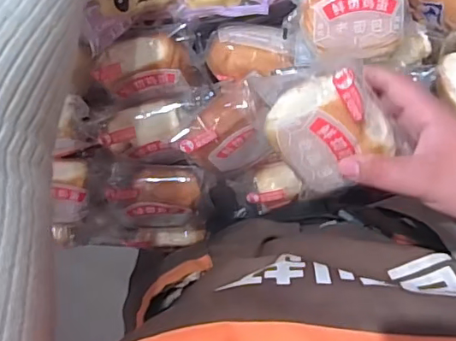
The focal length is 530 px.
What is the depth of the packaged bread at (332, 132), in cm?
38.7
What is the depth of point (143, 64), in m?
0.528
